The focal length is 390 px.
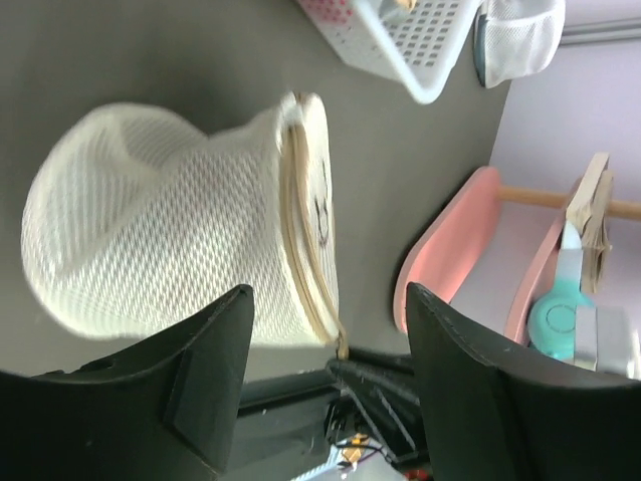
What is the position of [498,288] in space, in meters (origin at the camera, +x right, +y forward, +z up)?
(0.374, 0.814, -0.101)

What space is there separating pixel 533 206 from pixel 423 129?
1.182 ft

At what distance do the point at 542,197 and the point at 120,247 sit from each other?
752 millimetres

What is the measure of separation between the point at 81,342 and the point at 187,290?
152 millimetres

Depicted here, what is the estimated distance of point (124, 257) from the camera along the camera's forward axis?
0.640 ft

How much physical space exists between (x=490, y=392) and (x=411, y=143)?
21.21 inches

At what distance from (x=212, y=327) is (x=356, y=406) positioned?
1.834 ft

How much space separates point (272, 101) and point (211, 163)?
0.653 ft

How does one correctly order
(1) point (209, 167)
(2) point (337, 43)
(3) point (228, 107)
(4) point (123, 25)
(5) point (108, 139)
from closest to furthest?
(1) point (209, 167)
(5) point (108, 139)
(4) point (123, 25)
(3) point (228, 107)
(2) point (337, 43)

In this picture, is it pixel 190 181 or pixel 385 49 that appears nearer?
pixel 190 181

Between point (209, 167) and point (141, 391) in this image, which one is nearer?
point (141, 391)

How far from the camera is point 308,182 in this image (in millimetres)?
197

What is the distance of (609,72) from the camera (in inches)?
29.18

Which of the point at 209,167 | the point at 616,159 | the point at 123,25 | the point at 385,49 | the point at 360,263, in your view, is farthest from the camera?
the point at 616,159

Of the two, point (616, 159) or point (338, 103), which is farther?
point (616, 159)

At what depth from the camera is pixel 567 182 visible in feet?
2.45

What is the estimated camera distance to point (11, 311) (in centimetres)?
25.8

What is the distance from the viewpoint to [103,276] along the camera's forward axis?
0.641 ft

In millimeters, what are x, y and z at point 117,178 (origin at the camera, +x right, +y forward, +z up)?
(-110, 213, 34)

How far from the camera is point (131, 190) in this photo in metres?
0.21

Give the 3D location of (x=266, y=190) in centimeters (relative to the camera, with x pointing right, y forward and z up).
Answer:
(-2.6, 19.0, 2.4)

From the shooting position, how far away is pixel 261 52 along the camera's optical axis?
353 mm

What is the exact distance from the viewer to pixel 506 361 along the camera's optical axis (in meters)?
0.08
